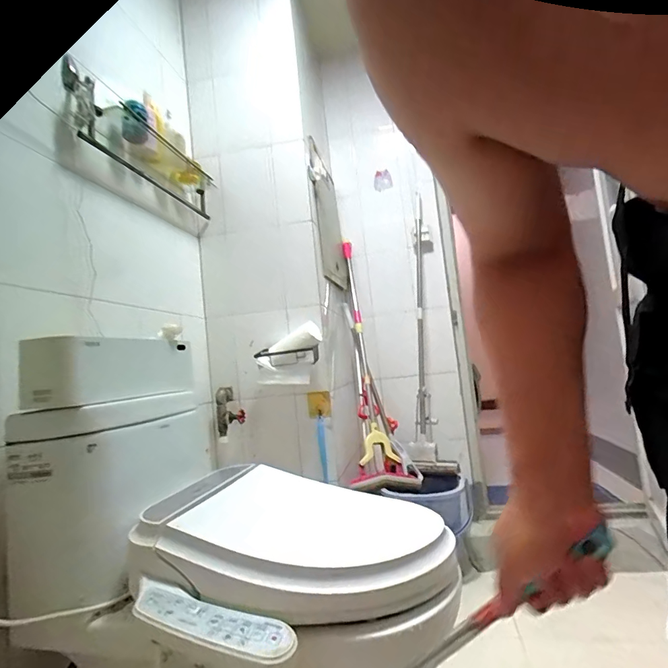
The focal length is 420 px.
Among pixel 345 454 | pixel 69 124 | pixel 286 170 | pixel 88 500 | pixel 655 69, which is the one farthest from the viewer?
pixel 345 454

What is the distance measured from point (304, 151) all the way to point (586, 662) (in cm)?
170.7

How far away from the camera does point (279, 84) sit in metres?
1.593

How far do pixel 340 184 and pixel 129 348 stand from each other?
62.35 inches

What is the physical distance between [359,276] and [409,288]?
0.291m

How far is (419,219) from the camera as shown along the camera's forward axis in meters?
2.044

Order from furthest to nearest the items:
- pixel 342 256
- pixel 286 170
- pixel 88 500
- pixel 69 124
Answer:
pixel 342 256, pixel 286 170, pixel 69 124, pixel 88 500

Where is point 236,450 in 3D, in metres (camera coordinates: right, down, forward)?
(-0.344, 0.411, 1.473)

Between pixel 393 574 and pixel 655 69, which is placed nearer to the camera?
pixel 655 69

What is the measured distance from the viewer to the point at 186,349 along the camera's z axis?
990 mm

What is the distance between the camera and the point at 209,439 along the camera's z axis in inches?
56.89

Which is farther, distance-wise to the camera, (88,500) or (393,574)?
(88,500)

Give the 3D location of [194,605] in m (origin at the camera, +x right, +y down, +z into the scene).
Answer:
(-0.185, 0.361, 0.556)

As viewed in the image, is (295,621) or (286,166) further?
(286,166)

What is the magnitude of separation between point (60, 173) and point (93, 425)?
638 mm

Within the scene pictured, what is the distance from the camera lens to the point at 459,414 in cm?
190.6

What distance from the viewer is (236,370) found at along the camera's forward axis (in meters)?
1.540

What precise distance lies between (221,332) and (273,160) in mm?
676

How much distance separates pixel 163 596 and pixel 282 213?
1230 mm

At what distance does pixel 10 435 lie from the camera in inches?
26.83

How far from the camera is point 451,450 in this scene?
1.781 metres

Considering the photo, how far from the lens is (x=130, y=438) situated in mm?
753

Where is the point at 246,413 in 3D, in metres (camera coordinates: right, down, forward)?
(-0.311, 0.285, 1.489)
